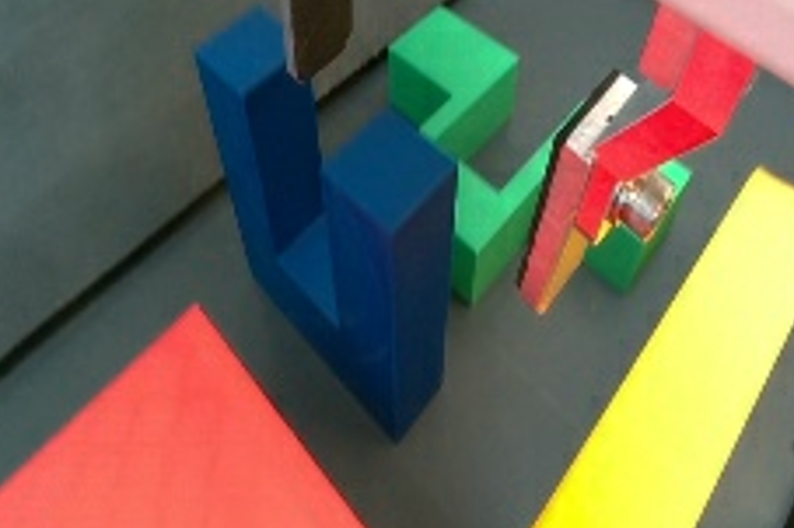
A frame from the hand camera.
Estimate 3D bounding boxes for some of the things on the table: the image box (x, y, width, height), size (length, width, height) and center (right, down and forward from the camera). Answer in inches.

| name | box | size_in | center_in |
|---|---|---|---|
| blue U-shaped block | [196, 10, 259, 427] | [3.8, 1.3, 3.9] | [-1.0, -0.2, 8.5] |

